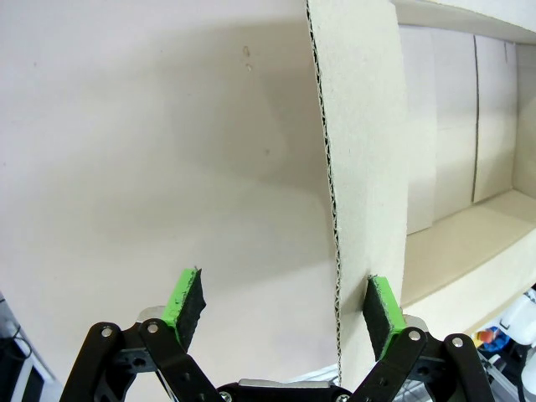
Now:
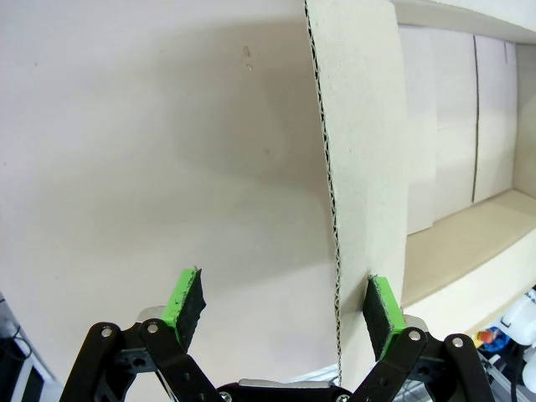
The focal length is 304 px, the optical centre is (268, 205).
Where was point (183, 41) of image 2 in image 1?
[183, 41]
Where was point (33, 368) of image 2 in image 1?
[33, 368]
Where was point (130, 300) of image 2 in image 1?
[130, 300]
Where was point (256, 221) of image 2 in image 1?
[256, 221]
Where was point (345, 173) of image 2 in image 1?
[345, 176]
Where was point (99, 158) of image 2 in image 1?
[99, 159]
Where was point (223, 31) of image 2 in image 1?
[223, 31]
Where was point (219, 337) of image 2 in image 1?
[219, 337]
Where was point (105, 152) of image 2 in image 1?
[105, 152]
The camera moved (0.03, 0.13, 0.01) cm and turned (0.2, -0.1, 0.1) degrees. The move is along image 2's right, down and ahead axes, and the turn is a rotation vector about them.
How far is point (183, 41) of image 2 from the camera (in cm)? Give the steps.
In image 1: (183, 41)
Lens distortion: too large to triangulate
Depth by eye ≈ 22.2 cm
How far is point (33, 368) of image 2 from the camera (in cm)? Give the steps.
In image 1: (33, 368)
Lens distortion: too large to triangulate
Depth by eye ≈ 28.9 cm
